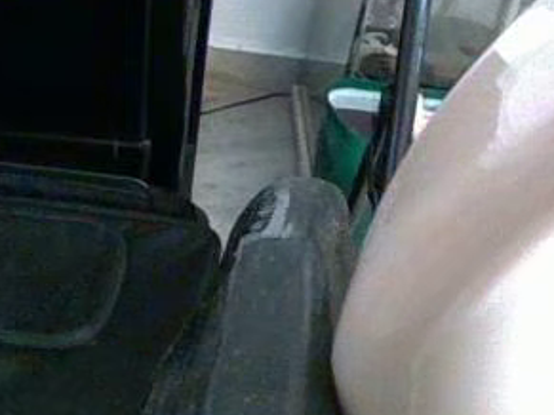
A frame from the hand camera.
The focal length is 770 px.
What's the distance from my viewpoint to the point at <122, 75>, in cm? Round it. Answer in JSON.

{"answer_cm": 94}

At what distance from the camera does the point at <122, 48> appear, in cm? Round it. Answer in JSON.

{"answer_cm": 92}

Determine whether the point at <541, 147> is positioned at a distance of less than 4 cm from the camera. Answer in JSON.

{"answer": false}

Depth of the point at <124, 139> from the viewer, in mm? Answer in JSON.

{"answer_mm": 990}

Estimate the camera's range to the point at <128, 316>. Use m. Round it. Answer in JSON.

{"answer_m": 0.73}

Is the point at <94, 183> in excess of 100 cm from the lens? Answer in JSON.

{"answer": false}

